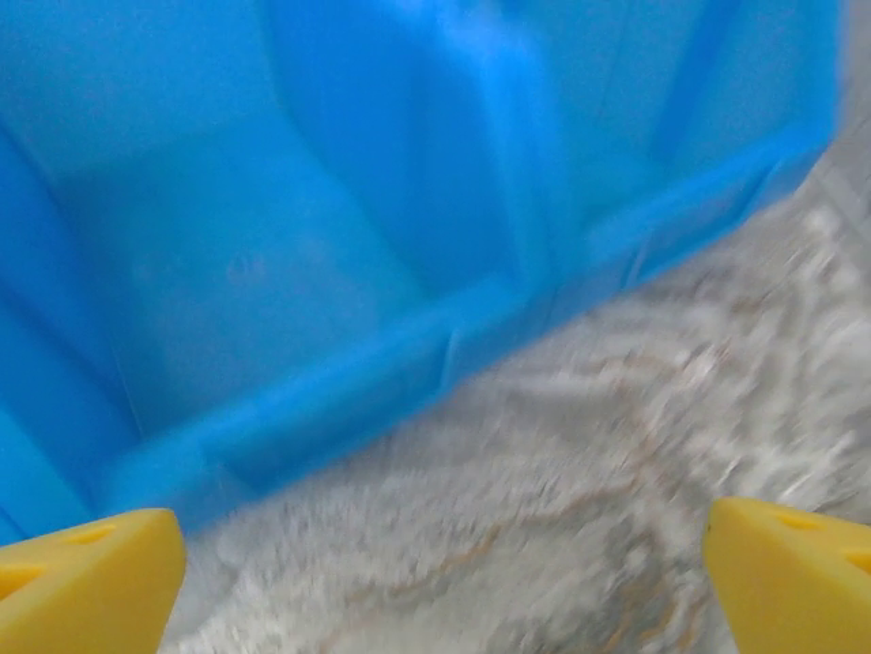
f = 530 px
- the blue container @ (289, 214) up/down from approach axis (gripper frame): 0.011 m up
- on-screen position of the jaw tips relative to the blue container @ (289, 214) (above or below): below
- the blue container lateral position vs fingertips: 0.073 m left
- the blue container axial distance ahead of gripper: 0.190 m
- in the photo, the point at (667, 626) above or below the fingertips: below
